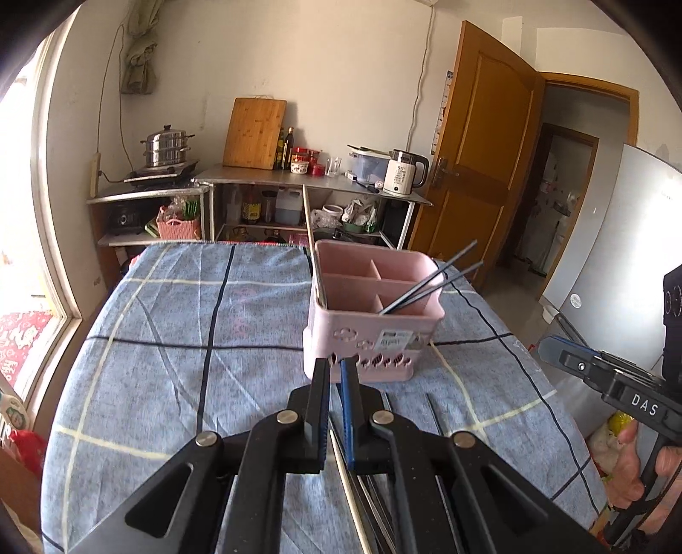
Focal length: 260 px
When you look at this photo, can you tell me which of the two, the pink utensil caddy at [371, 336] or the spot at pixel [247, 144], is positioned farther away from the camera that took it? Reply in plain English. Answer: As for the pink utensil caddy at [371, 336] and the spot at pixel [247, 144], the farther away is the spot at pixel [247, 144].
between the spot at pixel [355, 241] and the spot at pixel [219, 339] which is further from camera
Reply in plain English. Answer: Seen from the camera, of the spot at pixel [355, 241] and the spot at pixel [219, 339] the further one is the spot at pixel [355, 241].
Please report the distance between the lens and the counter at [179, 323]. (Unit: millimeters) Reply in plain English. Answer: The estimated depth of the counter at [179, 323] from the camera is 329 millimeters.
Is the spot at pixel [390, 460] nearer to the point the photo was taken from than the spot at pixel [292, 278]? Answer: Yes.
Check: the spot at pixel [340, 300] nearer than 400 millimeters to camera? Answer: Yes.
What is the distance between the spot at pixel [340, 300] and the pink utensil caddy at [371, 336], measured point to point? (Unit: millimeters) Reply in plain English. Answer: The Euclidean distance from the spot at pixel [340, 300] to the pink utensil caddy at [371, 336] measures 53 millimeters.
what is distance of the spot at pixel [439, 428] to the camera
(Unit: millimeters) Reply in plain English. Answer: The depth of the spot at pixel [439, 428] is 271 millimeters.
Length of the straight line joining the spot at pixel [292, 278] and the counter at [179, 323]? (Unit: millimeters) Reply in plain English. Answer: Measured in 3D, the distance from the spot at pixel [292, 278] to the counter at [179, 323] is 219 millimeters.
